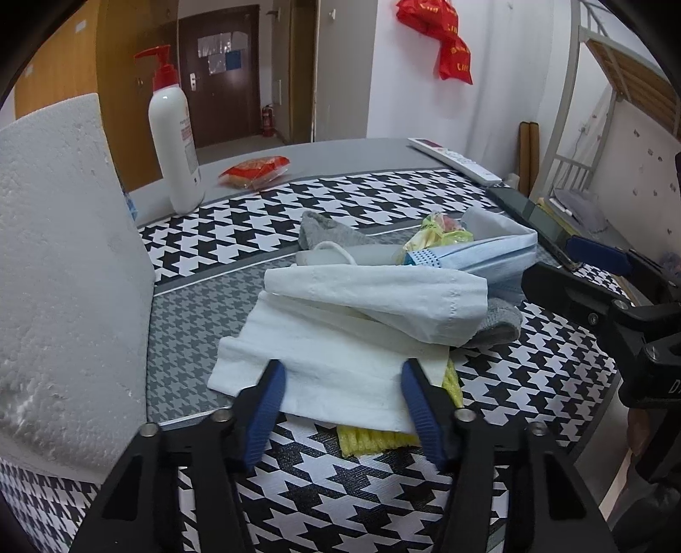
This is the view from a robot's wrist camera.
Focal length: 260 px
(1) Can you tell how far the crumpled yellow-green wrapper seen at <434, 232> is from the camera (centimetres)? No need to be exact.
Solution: 18 cm
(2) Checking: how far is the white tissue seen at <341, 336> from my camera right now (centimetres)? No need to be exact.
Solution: 14 cm
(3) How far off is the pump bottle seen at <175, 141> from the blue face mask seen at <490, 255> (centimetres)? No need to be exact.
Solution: 28 cm
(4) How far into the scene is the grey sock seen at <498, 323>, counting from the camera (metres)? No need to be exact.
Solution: 0.12 m
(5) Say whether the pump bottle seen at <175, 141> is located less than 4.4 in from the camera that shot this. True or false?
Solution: false
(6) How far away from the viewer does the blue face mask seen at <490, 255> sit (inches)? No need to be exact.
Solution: 5 in
